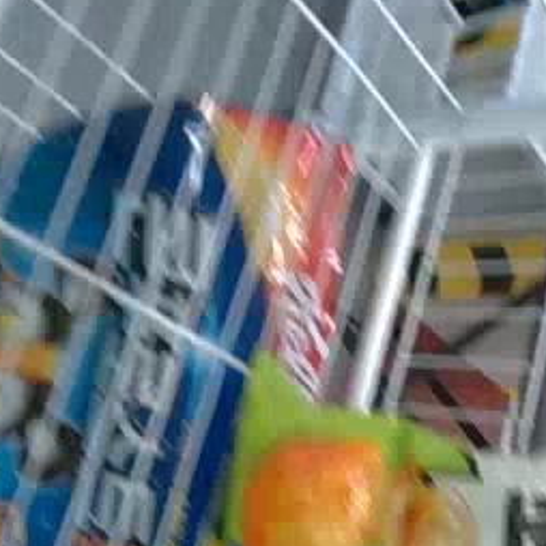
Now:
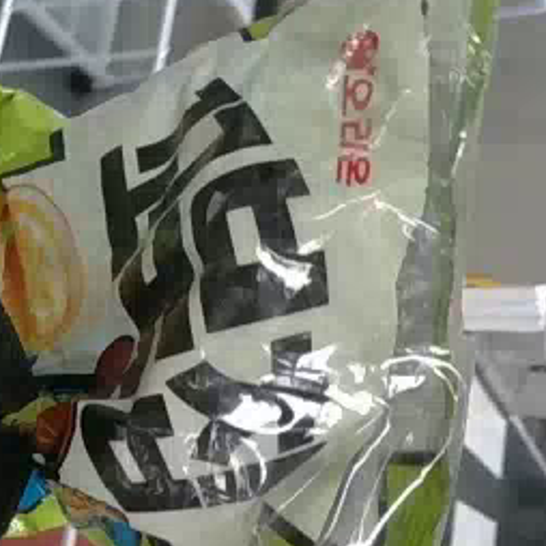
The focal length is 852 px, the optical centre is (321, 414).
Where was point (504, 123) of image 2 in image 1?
out of view
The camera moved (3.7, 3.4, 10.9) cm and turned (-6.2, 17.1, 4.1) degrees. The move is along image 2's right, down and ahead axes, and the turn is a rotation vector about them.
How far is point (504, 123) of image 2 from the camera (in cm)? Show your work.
Match in image 1: out of view, so can't triangulate
Estimated depth ~ 147.7 cm
